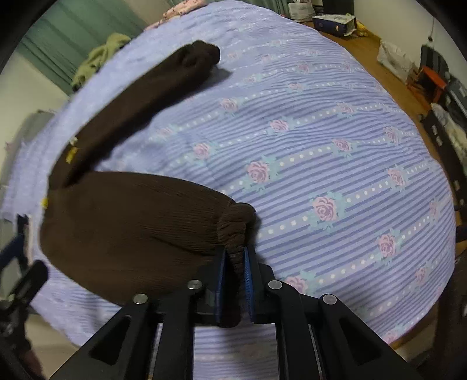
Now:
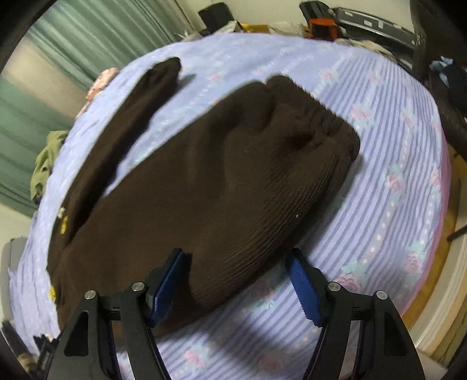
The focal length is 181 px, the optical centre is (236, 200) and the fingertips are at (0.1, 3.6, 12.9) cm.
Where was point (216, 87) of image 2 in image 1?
[219, 119]
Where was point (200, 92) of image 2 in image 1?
[204, 115]
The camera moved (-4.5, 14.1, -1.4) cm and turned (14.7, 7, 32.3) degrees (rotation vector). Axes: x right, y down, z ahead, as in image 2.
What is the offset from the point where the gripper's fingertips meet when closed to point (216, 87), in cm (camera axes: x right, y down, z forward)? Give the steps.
Same point in image 1: (219, 119)
Lens distortion: too large to triangulate
Depth by eye ≈ 20.4 cm
Right of the camera ≈ -2.6 cm
Down from the camera ≈ -15.0 cm
From the fingertips = (right, down, depth) - fingertips = (-2.6, -15.0, 20.4) - (0.1, 3.6, 12.9) = (-2.7, -18.6, 7.5) cm
Between the fingers? no
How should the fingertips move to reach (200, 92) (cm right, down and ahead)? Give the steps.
Same point in image 1: (204, 115)
Lens distortion: too large to triangulate
Depth by eye ≈ 21.2 cm
Right of the camera ≈ -5.0 cm
Down from the camera ≈ -14.9 cm
From the fingertips = (right, down, depth) - fingertips = (-5.0, -14.9, 21.2) - (0.1, 3.6, 12.9) = (-5.1, -18.5, 8.3) cm
Between the fingers? no
